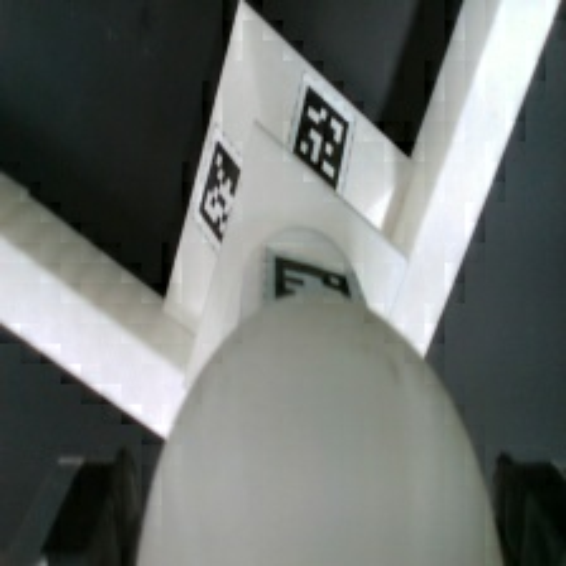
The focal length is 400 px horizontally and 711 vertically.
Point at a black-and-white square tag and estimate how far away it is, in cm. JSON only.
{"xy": [322, 127], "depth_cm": 16.9}
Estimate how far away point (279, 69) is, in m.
0.166
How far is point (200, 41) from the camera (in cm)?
17.5
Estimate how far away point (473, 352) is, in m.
0.210
